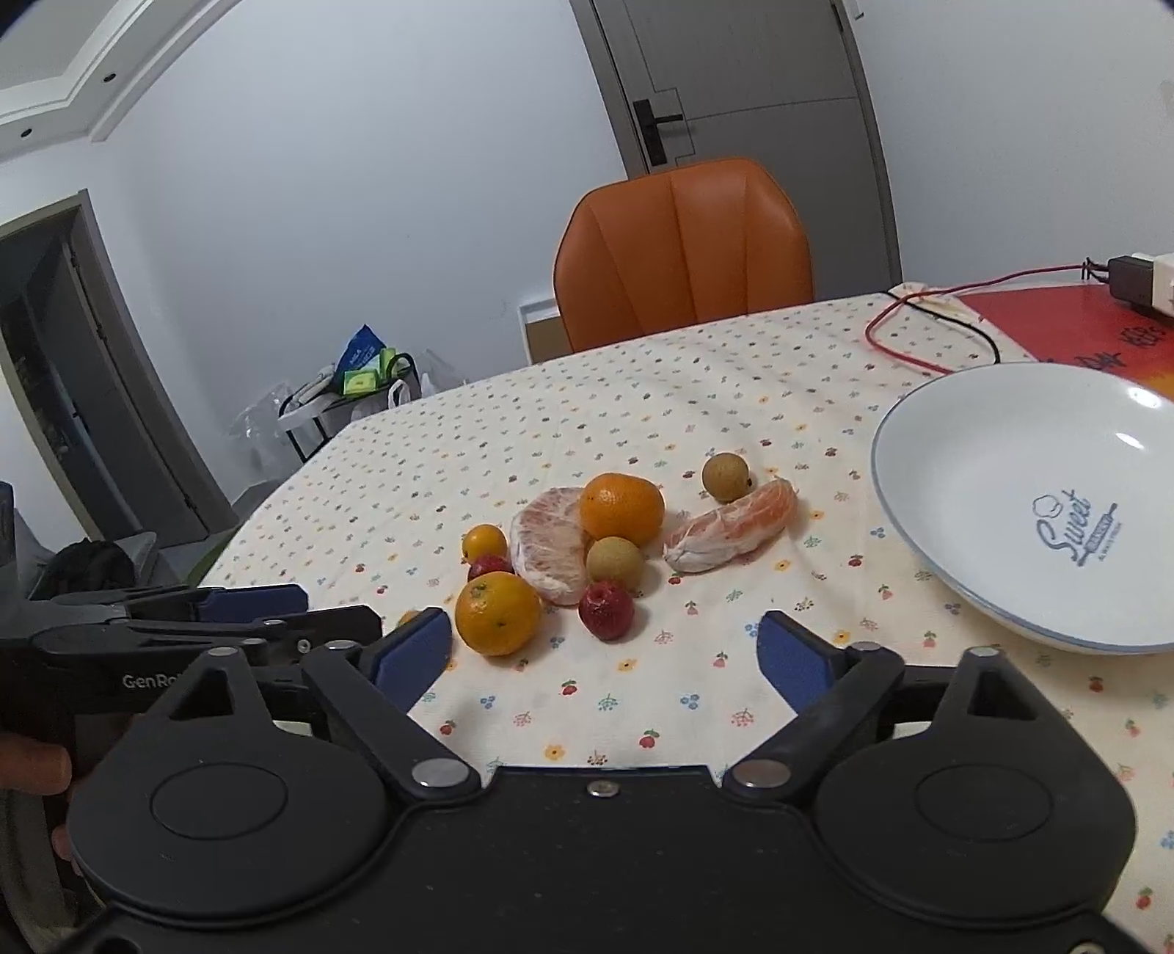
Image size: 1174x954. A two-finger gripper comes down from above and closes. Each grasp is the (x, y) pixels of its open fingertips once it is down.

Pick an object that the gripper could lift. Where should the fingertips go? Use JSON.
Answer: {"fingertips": [[659, 542], [806, 534]]}

